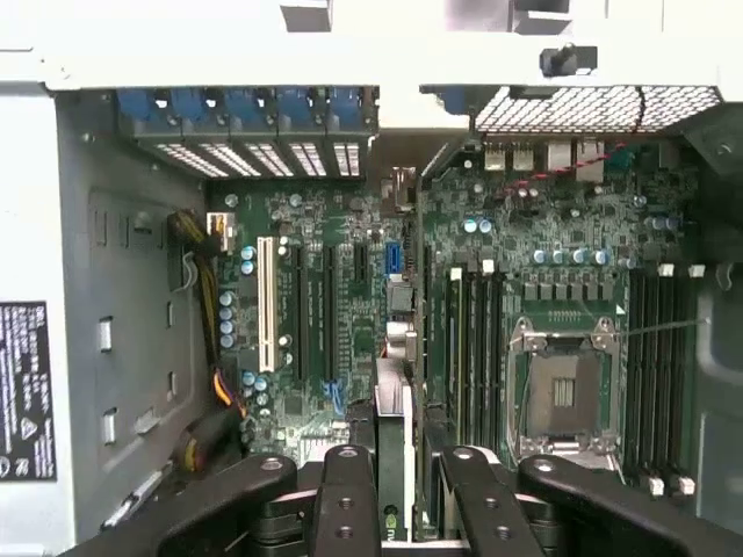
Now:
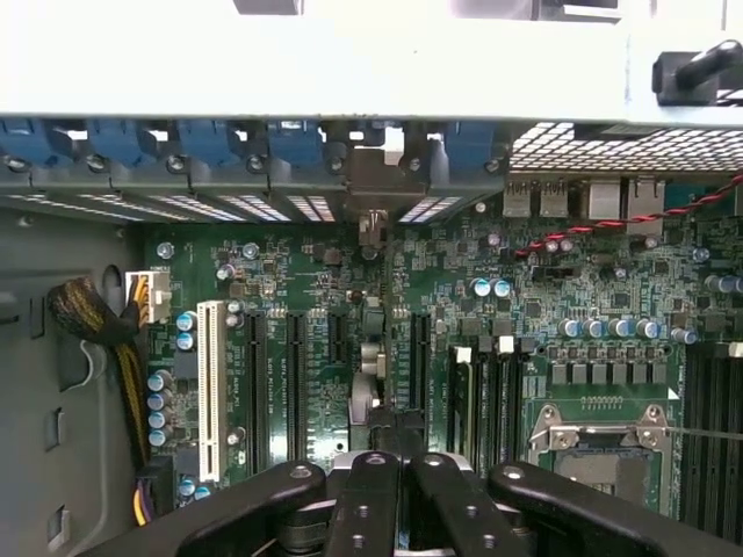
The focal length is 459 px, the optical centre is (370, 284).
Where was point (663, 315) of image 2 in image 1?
[611, 247]
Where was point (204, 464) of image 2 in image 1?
[263, 359]
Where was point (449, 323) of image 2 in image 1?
[446, 254]
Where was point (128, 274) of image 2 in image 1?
[208, 214]
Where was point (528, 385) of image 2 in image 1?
[507, 303]
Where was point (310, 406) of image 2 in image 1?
[340, 318]
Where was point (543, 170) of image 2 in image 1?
[512, 133]
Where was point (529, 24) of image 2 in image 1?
[473, 34]
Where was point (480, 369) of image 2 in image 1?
[469, 287]
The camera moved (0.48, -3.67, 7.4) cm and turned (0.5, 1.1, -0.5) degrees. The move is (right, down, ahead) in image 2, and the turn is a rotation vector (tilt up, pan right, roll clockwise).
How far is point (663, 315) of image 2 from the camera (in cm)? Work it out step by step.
Same point in image 1: (611, 247)
Lens distortion: small
With the camera's turn undone = (611, 247) rotated by (-0.5, -1.1, 0.5) degrees = (600, 253)
Disparity in x = 600 − 663 = -63 px
Pixels from centre = 600 − 370 = 230 px
Depth = (focal length × move right − pixels from centre × move ahead) / disparity = (459 × 0.48 − 230 × 7.4) / (-63) = (220.32 − 1702) / (-63) = -1481.68 / (-63) = 23.5 cm
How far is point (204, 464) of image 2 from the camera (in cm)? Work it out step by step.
Same point in image 1: (263, 359)
Lens distortion: small
With the camera's turn undone = (263, 359) rotated by (-0.5, -1.1, 0.5) degrees = (253, 362)
Disparity in y = 362 − 464 = -102 px
Pixels from centre = 362 − 284 = 78 px
Depth = (focal length × move down − pixels from centre × move ahead) / disparity = (459 × (-3.67) − 78 × 7.4) / (-102) = (-1684.53 − 577.2) / (-102) = -2261.73 / (-102) = 22.2 cm
